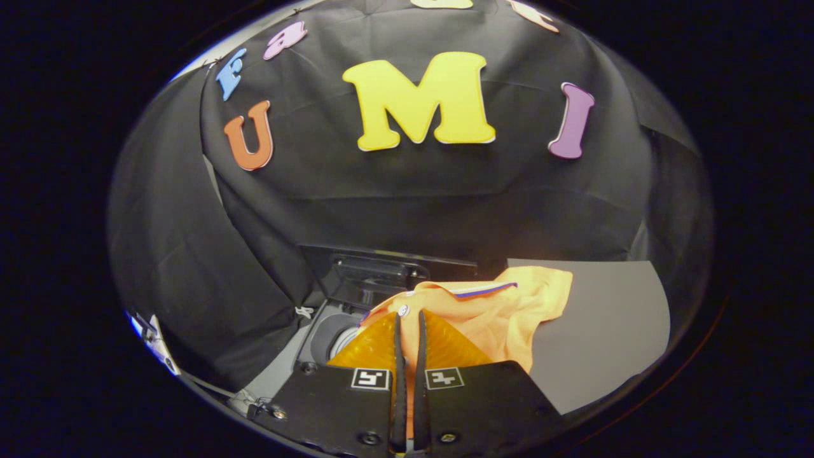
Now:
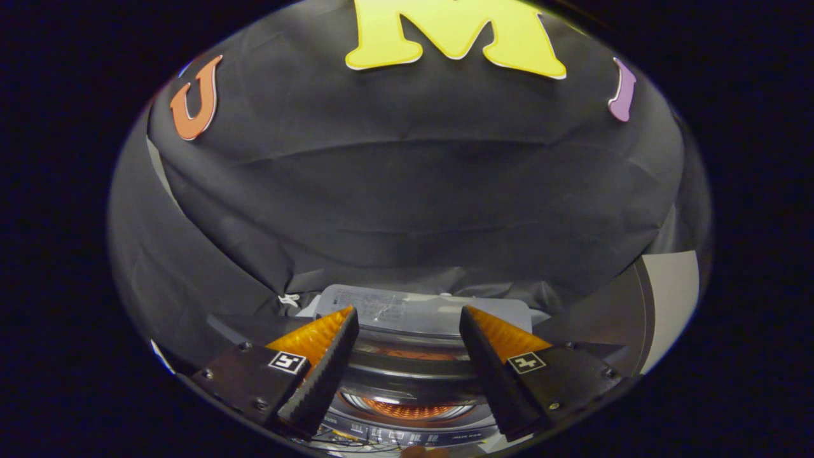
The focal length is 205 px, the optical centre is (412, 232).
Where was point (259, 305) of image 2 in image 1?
[277, 311]
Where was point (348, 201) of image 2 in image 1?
[361, 233]
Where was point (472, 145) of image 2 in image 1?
[435, 199]
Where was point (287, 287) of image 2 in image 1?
[304, 301]
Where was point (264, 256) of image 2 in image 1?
[291, 270]
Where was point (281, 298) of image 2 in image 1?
[297, 309]
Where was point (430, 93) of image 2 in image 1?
[406, 168]
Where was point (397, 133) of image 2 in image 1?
[390, 192]
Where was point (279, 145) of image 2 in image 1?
[319, 192]
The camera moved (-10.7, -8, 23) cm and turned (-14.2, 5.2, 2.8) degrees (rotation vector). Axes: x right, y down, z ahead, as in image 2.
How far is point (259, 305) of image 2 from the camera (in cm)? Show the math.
In image 1: (277, 311)
Lens distortion: too large to triangulate
Depth by eye ≈ 78.3 cm
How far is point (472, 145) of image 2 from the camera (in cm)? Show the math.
In image 1: (435, 199)
Lens distortion: too large to triangulate
Depth by eye ≈ 33.8 cm
